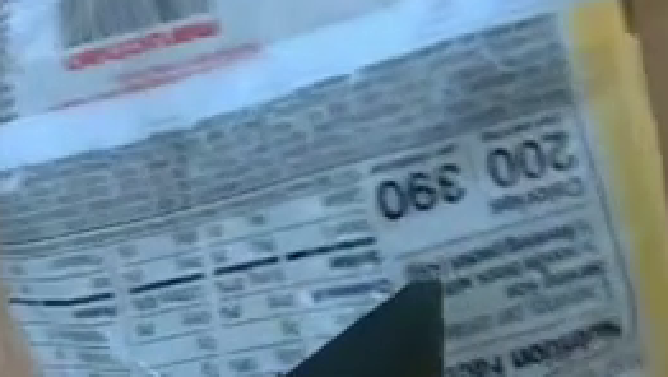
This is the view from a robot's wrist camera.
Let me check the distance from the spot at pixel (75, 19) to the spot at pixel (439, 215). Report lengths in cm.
7.2
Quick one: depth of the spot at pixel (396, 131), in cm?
11.3
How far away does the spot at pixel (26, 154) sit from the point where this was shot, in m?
0.148
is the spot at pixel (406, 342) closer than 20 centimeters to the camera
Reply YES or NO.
YES
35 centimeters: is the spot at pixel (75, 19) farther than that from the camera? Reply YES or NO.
NO
